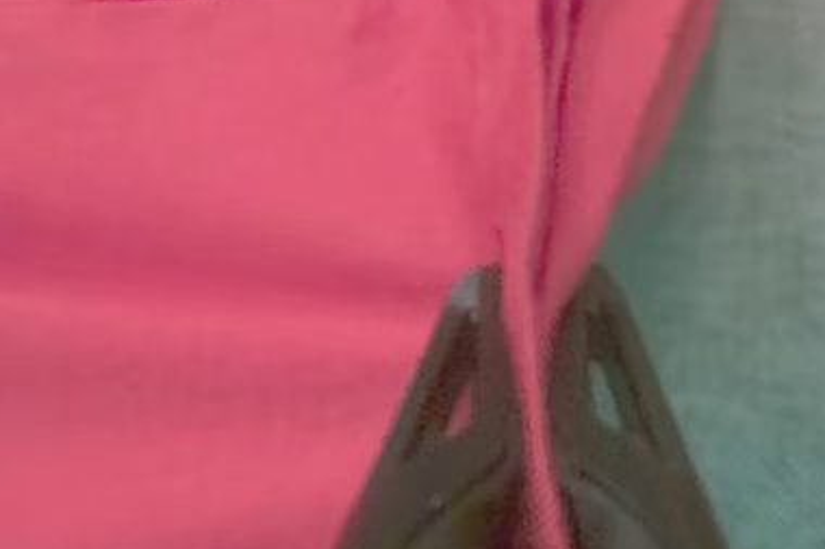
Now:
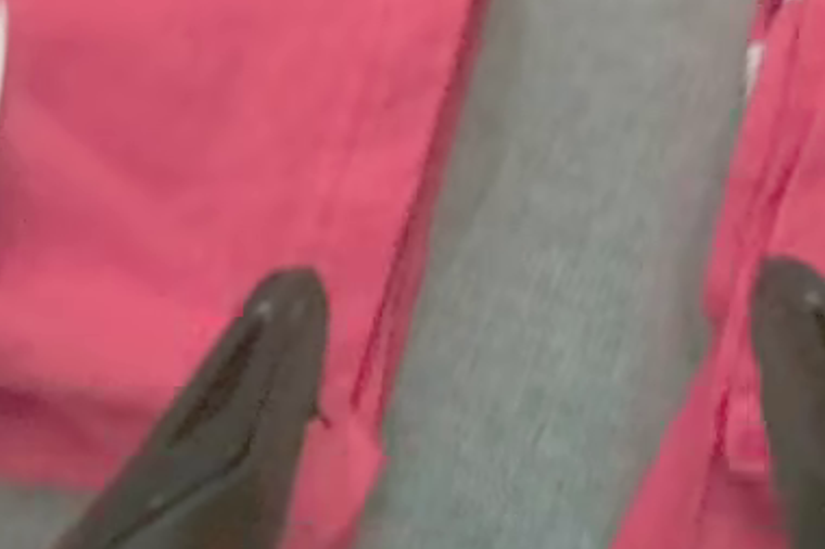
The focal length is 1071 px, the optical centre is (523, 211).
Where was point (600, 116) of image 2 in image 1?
out of view
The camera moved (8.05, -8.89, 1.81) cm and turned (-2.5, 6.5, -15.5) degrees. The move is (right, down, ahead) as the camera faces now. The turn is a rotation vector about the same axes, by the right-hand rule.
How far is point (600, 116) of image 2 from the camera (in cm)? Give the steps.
Same point in image 1: out of view, so can't triangulate
Depth by eye ≈ 19.2 cm
